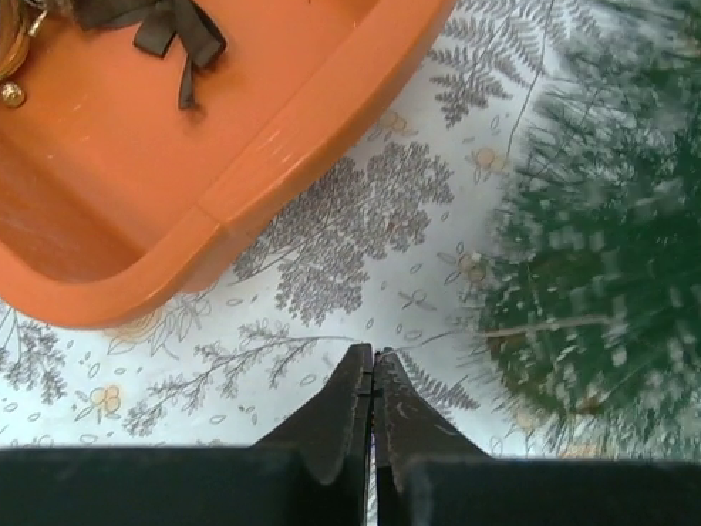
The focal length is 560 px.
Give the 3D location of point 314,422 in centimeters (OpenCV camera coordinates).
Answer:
(-0.6, 2.7, 9.1)

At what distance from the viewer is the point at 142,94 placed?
1.113 feet

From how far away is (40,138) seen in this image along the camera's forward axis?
34.1 centimetres

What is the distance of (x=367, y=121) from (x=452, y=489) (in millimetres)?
193

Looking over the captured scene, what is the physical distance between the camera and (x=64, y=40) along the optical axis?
1.164 ft

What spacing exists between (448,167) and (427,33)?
104 mm

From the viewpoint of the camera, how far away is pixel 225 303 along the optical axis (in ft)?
1.002

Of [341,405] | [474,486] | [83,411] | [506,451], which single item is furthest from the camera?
[83,411]

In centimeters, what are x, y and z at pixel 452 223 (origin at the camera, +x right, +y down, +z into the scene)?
(5.6, -2.1, 29.9)

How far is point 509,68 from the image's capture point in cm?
31.9

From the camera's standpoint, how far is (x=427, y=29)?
21.2 centimetres

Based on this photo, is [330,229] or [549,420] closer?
[549,420]

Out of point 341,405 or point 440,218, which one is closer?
point 341,405

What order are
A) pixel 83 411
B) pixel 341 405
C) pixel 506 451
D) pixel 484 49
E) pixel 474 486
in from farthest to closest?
1. pixel 484 49
2. pixel 83 411
3. pixel 506 451
4. pixel 341 405
5. pixel 474 486

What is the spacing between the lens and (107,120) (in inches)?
13.30

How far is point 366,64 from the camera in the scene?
20.7cm

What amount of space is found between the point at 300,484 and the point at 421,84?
312mm

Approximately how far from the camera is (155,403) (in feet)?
0.972

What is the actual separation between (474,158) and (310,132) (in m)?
0.134

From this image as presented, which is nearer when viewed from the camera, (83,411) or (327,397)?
(327,397)

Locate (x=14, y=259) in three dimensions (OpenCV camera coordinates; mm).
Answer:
(-123, -1, 208)

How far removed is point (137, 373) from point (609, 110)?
30.0cm

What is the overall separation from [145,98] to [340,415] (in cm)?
29.9
